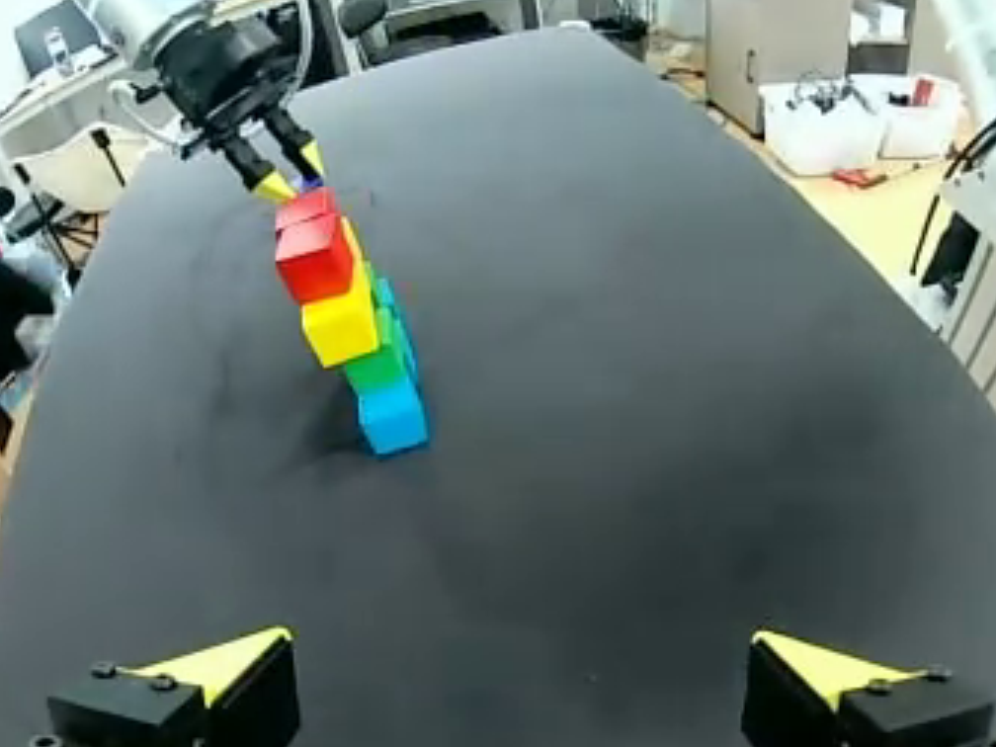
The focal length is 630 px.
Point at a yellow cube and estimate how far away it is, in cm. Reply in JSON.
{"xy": [342, 324], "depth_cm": 29.7}
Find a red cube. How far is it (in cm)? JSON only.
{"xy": [315, 253], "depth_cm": 27.9}
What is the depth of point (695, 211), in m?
0.459
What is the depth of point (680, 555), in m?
0.287
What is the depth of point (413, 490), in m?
0.331
